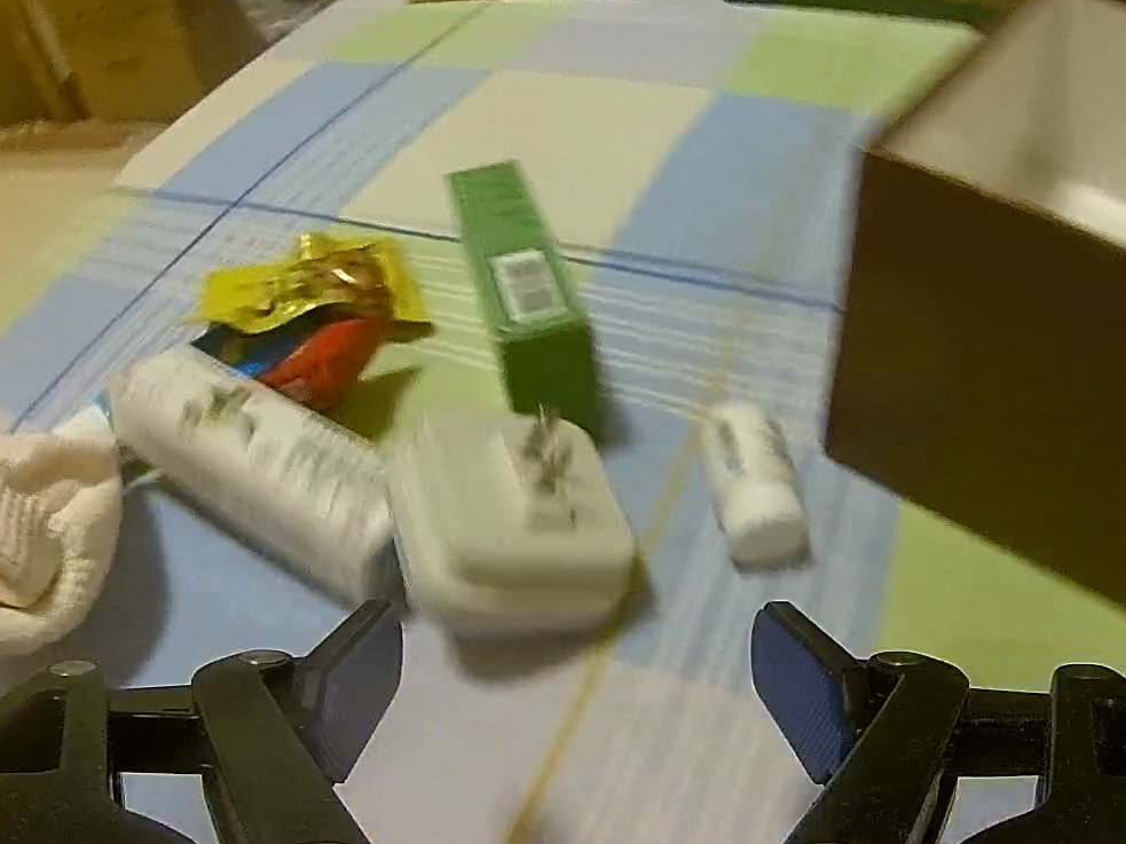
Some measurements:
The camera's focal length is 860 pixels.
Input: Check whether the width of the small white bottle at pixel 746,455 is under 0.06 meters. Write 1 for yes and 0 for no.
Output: 1
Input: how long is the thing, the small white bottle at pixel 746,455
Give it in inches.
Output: 2.1 inches
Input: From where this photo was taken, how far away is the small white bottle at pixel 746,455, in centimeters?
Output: 25.5 centimeters
